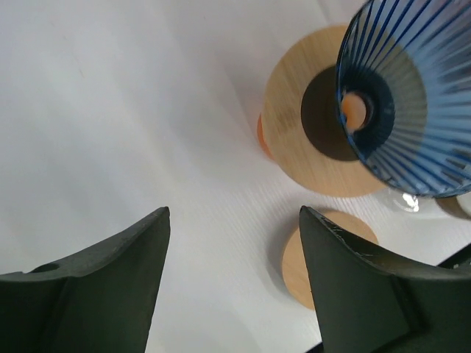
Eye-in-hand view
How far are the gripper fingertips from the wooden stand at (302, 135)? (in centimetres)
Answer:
8.1 cm
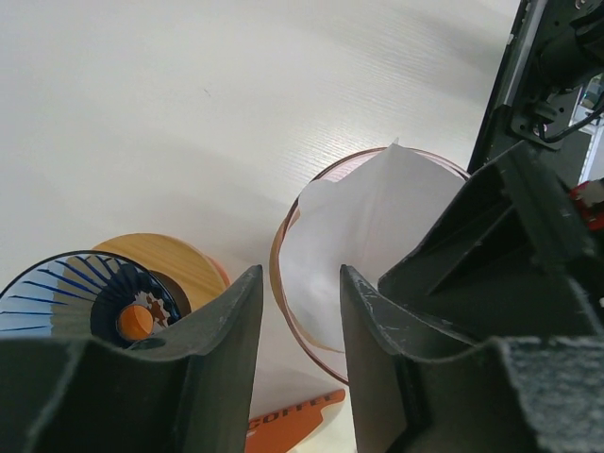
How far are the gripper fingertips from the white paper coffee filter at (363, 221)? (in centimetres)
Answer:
4.9 cm
